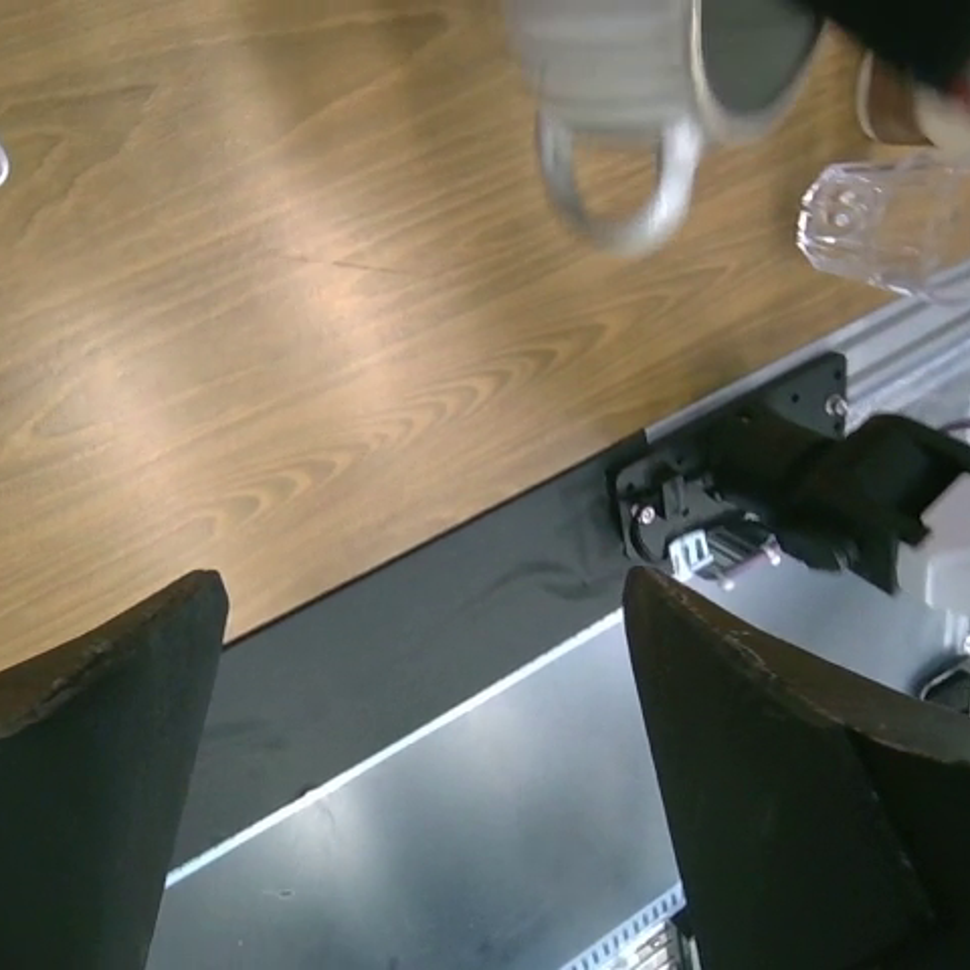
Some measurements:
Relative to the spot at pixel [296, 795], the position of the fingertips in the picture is higher.
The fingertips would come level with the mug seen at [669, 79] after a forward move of 136 mm.
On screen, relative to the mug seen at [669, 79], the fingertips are lower.
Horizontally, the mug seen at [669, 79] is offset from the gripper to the right.
